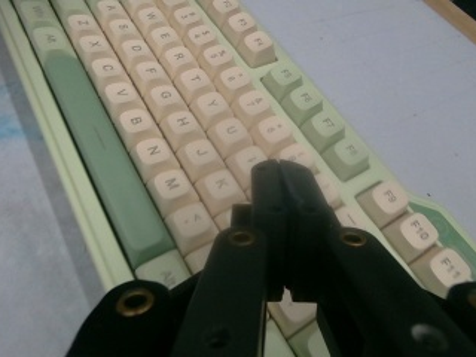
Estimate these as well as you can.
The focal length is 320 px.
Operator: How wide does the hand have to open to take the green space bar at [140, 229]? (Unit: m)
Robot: 0.017 m
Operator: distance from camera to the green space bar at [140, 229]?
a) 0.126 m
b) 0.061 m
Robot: a)
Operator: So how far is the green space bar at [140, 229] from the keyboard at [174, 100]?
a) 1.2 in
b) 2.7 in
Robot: b)
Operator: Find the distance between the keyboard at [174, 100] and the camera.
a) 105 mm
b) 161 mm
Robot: b)
